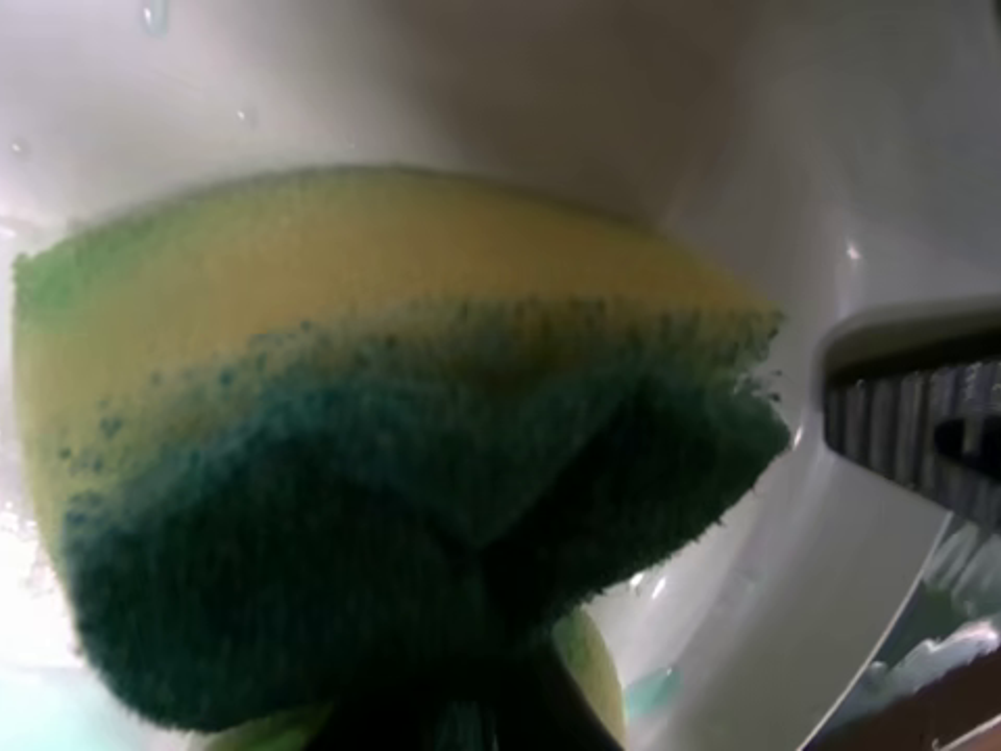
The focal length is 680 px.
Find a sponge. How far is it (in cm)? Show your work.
Position in the image: (395, 409)
Edge pixels: (350, 170), (465, 672)
Size in pixels = √((465 − 350)² + (672 − 170)²) = 515 px
Actual size ≈ 5.7 cm
Distance from the camera = focal length × actual size / size in pixels = 680 × 5.7 / 515 = 7.5 cm
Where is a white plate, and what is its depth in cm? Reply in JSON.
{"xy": [785, 126], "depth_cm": 9.9}
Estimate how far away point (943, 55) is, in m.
0.10
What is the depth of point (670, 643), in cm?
15.1
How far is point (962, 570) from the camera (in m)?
0.17
